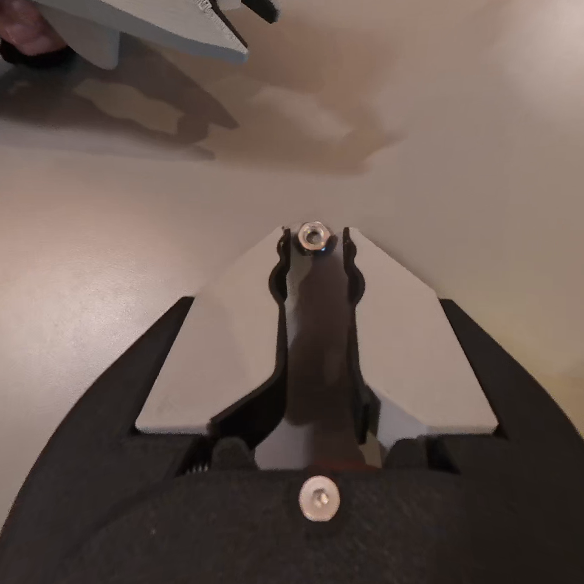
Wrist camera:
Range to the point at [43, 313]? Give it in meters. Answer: Around 0.16 meters.
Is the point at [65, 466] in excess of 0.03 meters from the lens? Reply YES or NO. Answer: YES.
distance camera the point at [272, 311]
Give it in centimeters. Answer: Around 9 centimeters.
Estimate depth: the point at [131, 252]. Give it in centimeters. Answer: Around 16 centimeters.
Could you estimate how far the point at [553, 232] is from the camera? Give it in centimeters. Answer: Around 14 centimeters.
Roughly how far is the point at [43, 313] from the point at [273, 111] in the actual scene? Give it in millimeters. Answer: Around 141 millimeters.
